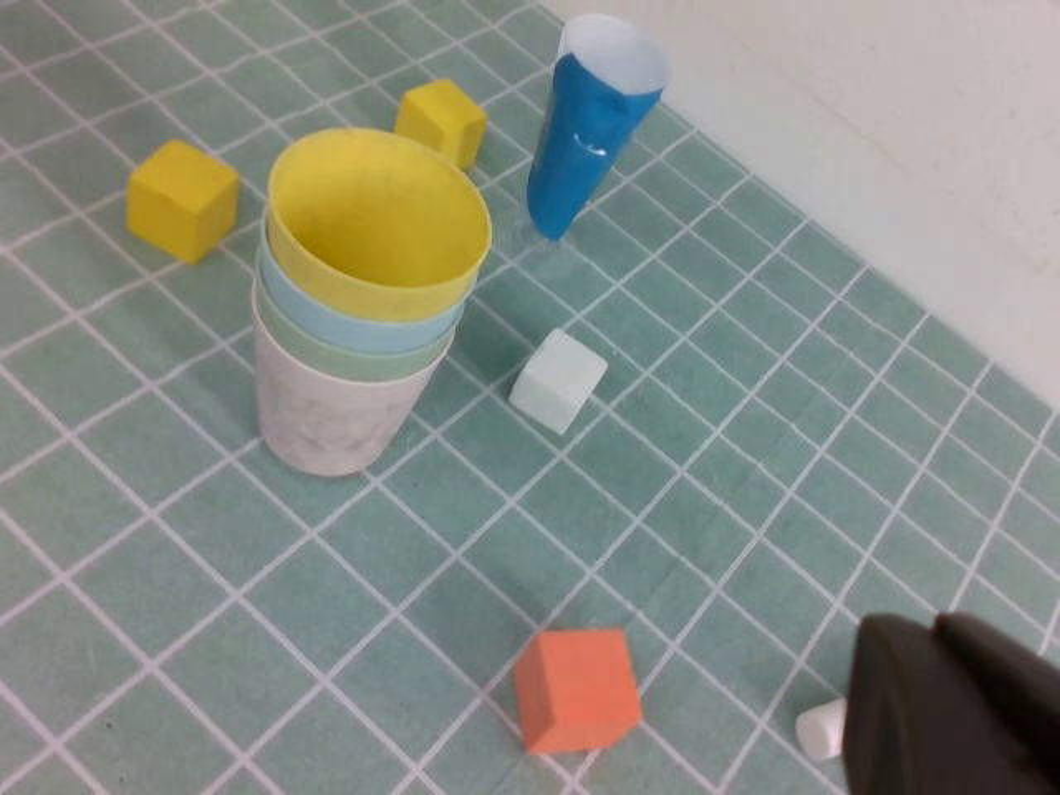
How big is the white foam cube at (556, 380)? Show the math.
Actual size ≈ 4.5 cm
Opposite edges: (532, 418), (581, 345)
Size in the image = √((581 − 532)² + (418 − 345)²) = 88 px
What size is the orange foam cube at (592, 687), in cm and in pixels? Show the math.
Actual size ≈ 5.1 cm
Opposite edges: (517, 697), (635, 682)
Size in the image = √((635 − 517)² + (697 − 682)²) = 119 px
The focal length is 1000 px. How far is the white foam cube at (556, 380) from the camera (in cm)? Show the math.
Depth = focal length × actual size ÷ size in the image = 1000 × 4.5 ÷ 88 = 51.1 cm
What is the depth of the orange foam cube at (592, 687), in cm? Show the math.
Depth = focal length × actual size ÷ size in the image = 1000 × 5.1 ÷ 119 = 42.9 cm
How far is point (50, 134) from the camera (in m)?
0.514
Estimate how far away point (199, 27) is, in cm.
59.2
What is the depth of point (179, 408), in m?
0.452
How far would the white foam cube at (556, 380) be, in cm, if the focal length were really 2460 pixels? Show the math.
Depth = focal length × actual size ÷ size in the image = 2460 × 4.5 ÷ 88 = 125.8 cm
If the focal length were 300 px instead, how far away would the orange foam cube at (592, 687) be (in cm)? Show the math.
Depth = focal length × actual size ÷ size in the image = 300 × 5.1 ÷ 119 = 12.9 cm
